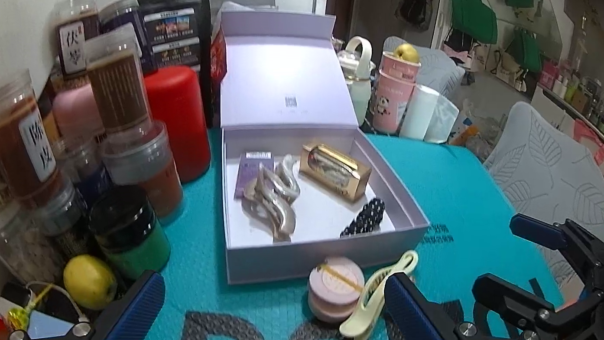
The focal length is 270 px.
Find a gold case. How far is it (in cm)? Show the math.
Pixel: (336, 172)
Opposite edges: (324, 186), (342, 153)
Apparent size = sqrt((342 - 324)^2 + (186 - 153)^2) = 38 px
Physical size ≈ 5.4 cm
Distance from the camera = focal length * physical size / apparent size = 270 * 5.4 / 38 = 38.4 cm
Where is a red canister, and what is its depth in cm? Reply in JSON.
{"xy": [178, 122], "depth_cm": 31.3}
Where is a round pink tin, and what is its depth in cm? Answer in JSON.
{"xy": [334, 288], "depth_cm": 22.5}
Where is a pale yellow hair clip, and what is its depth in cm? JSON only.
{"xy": [378, 292], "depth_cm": 20.6}
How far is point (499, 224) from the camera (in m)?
0.339
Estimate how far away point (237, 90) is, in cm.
40.5
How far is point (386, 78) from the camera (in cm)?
47.8
